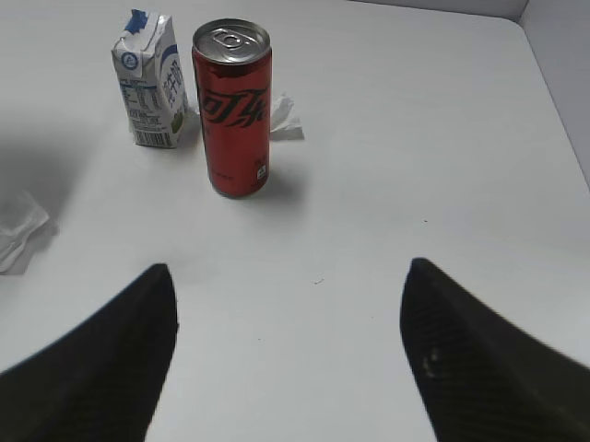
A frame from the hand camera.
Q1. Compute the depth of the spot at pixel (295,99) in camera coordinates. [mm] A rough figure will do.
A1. roughly 499 millimetres

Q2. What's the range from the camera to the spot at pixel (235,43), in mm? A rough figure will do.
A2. roughly 310 millimetres

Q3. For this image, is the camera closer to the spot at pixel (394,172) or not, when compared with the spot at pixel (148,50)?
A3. nope

